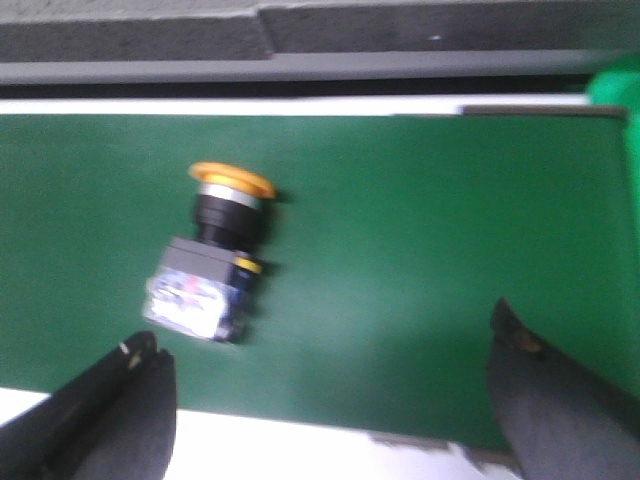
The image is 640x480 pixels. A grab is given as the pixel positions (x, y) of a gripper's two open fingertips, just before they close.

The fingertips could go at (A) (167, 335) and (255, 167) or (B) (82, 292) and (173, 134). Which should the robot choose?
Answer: A

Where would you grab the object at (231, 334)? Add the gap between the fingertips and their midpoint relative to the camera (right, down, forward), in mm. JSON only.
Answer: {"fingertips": [[144, 254], [294, 242]], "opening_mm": 74, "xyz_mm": [-47, 10, 235]}

